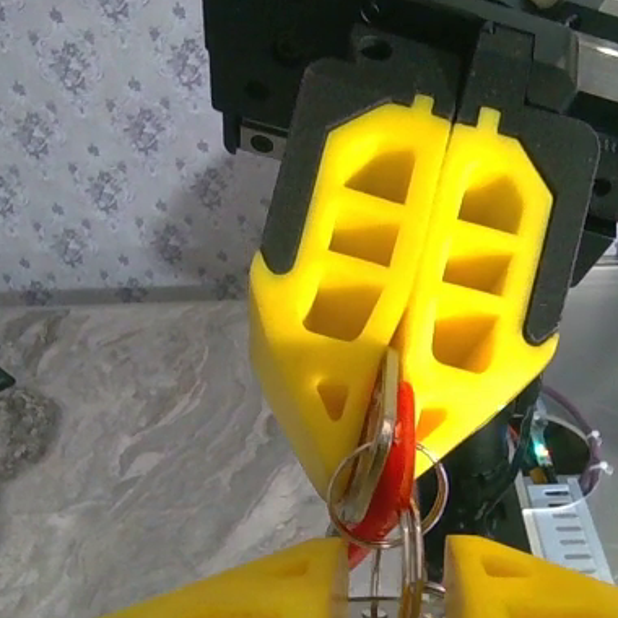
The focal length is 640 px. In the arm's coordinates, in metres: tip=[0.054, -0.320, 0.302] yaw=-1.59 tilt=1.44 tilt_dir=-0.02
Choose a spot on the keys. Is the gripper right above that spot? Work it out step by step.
Keys: at (381, 422)
Going straight down, the gripper lands: below the picture
Error right in the picture ≈ -0.001 m
Error up in the picture ≈ 0.012 m
Picture right, in the arm's axes = (cos(yaw), sin(yaw)) = (cos(-1.59), sin(-1.59)) = (-0.019, -1.000)
Picture up, in the arm's axes = (-sin(yaw), cos(yaw)) = (1.000, -0.019)
Move = error right * picture right + error up * picture up = -0.001 * (-0.019, -1.000) + 0.012 * (1.000, -0.019) = (0.012, 0.001) m
Goal = tip + move = (0.054, -0.320) + (0.012, 0.001) = (0.066, -0.319) m
Distance to move = sqrt(0.012^2 + 0.001^2) = 0.012 m
Lined up (within 0.02 m)? 0.012 < 0.02, so yes
